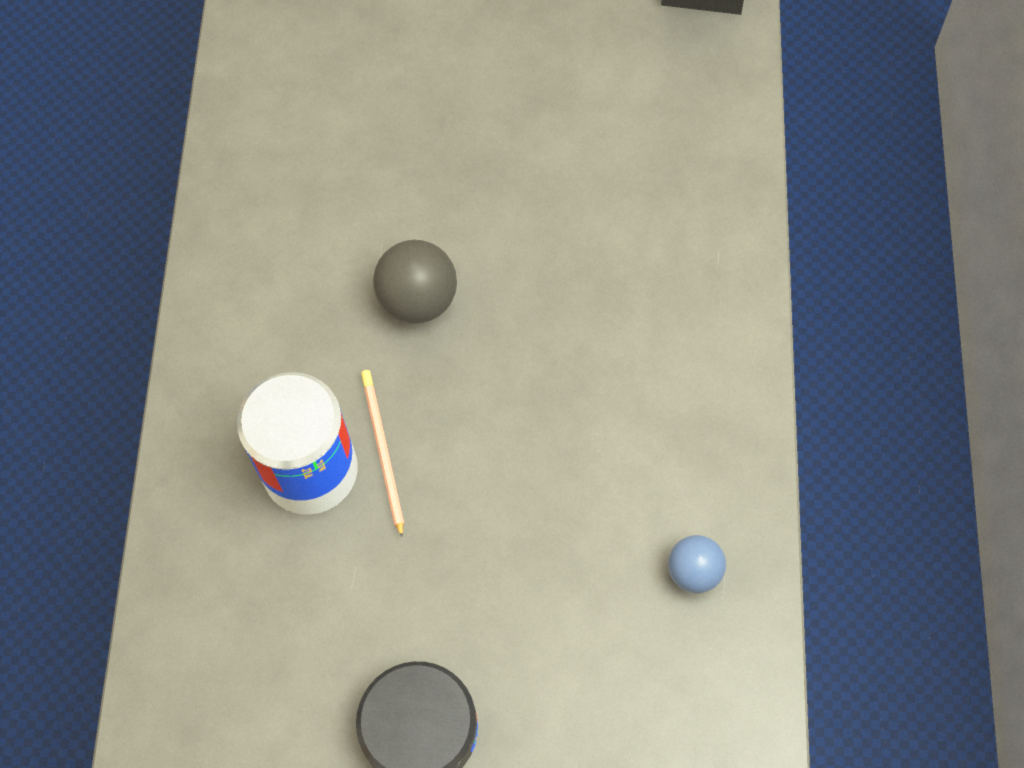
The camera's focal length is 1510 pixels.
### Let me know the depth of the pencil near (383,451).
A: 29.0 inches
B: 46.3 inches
B: 46.3 inches

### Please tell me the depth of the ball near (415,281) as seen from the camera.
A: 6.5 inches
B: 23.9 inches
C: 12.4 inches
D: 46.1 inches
D: 46.1 inches

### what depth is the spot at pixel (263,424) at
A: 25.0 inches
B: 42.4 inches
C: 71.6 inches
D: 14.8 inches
B: 42.4 inches

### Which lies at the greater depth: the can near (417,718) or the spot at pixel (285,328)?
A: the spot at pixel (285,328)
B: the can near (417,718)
A: the spot at pixel (285,328)

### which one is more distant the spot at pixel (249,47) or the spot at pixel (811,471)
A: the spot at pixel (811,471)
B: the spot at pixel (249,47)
A: the spot at pixel (811,471)

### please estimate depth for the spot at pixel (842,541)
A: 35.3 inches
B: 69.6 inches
B: 69.6 inches

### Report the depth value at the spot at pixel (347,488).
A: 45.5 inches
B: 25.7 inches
A: 45.5 inches

